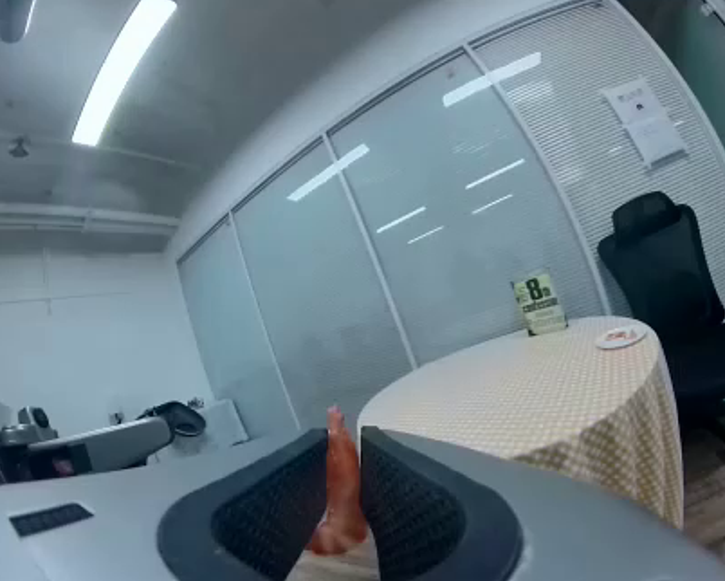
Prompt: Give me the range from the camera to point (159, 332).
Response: 229cm.

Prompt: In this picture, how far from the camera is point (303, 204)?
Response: 185cm.

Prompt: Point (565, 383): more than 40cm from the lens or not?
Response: Yes.

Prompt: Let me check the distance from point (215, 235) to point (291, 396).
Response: 158cm.

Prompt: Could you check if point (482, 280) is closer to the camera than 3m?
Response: Yes.

